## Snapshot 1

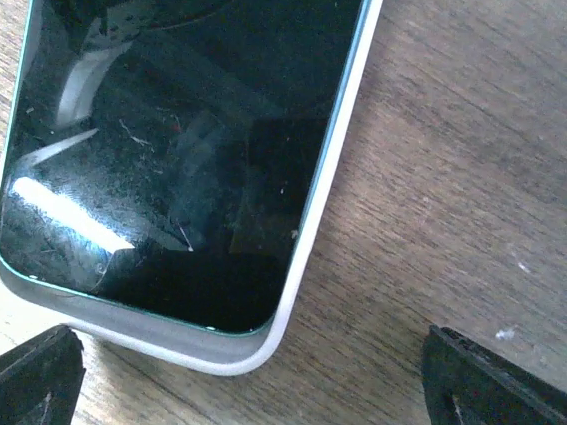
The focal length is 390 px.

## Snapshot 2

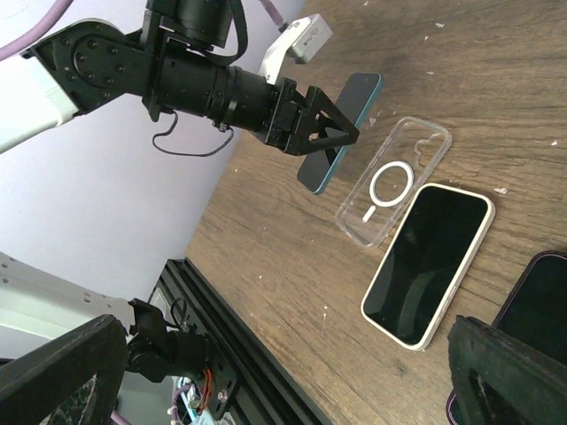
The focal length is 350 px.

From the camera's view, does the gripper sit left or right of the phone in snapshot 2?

left

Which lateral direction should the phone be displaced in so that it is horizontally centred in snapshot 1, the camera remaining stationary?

right

